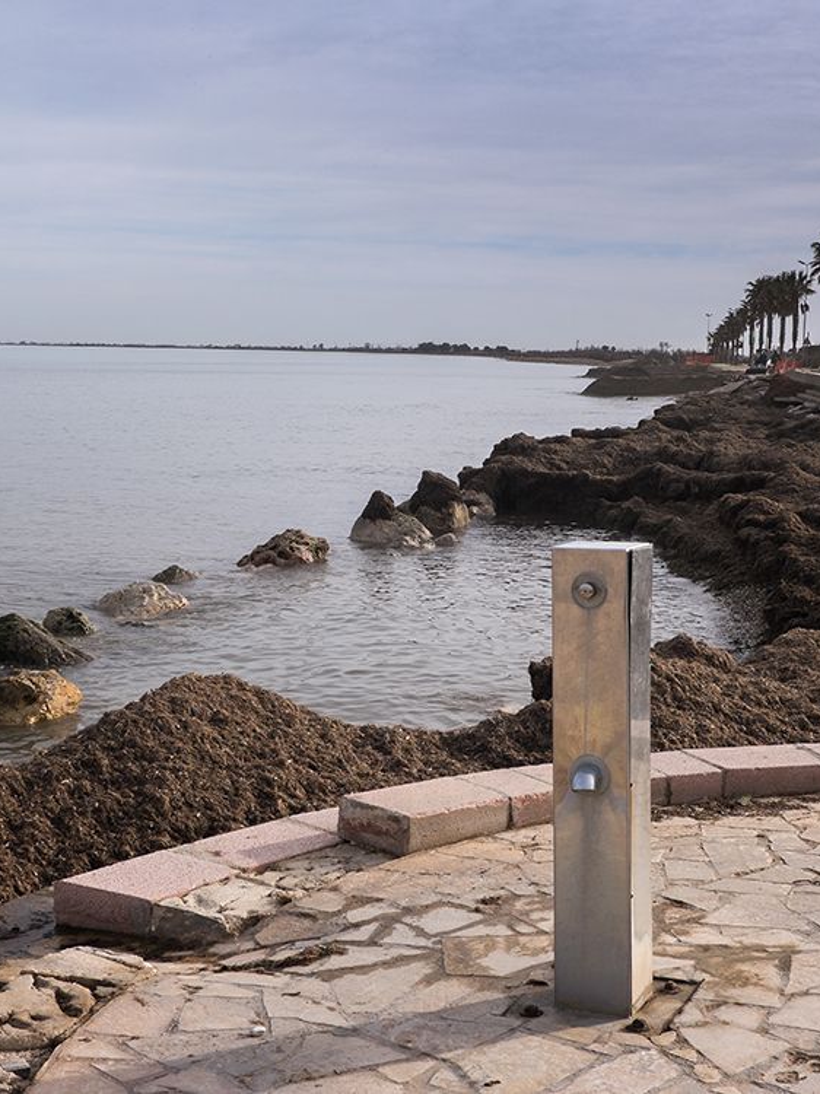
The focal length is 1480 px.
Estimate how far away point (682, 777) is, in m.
6.449
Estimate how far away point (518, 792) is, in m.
6.141
